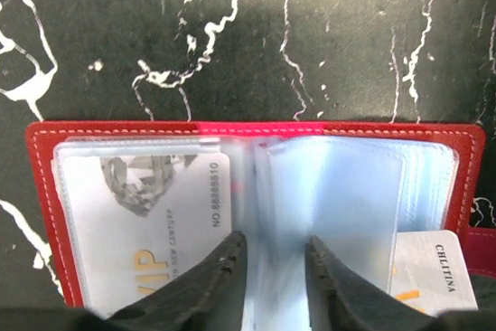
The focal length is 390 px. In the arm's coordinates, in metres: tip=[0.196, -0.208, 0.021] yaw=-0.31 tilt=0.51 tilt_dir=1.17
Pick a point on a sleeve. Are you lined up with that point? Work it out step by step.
Sleeve: at (329, 193)
Spot straight below the gripper: (273, 242)
Offset right in the picture ~ 0.020 m
Offset up in the picture ~ 0.021 m
Picture right, in the arm's axes = (cos(yaw), sin(yaw)) = (cos(-0.31), sin(-0.31)) = (0.952, -0.305)
Picture up, in the arm's axes = (-sin(yaw), cos(yaw)) = (0.305, 0.952)
Move = offset right * picture right + offset up * picture up = 0.020 * (0.952, -0.305) + 0.021 * (0.305, 0.952) = (0.025, 0.014) m
Target = tip + move = (0.196, -0.208) + (0.025, 0.014) = (0.221, -0.194) m
Distance to move = sqrt(0.025**2 + 0.014**2) = 0.029 m
Lined up (within 0.02 m)? 0.029 >= 0.02, so no
